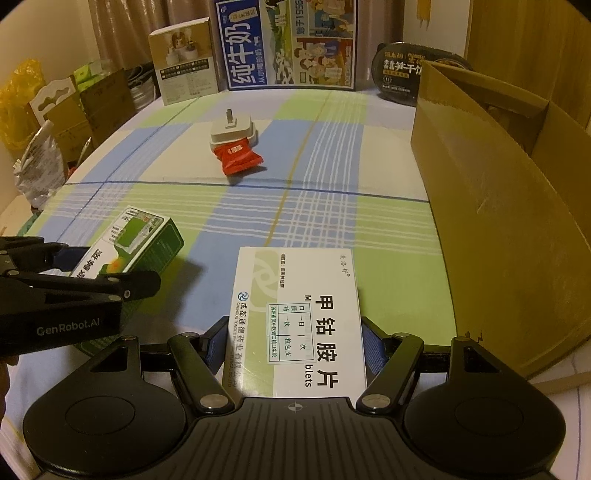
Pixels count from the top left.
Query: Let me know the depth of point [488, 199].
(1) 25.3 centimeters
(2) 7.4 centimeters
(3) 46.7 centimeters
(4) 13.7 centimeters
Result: 4
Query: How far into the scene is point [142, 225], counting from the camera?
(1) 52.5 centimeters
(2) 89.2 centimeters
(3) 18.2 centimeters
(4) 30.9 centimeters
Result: 3
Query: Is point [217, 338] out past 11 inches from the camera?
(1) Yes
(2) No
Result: 2
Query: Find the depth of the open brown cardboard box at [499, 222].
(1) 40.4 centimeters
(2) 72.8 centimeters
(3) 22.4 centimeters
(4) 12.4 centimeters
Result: 4
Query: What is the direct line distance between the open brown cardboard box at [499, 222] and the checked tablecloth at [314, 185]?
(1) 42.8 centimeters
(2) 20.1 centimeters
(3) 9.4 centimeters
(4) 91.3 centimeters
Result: 2
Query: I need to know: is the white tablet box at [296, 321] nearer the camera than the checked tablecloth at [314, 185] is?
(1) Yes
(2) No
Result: 1
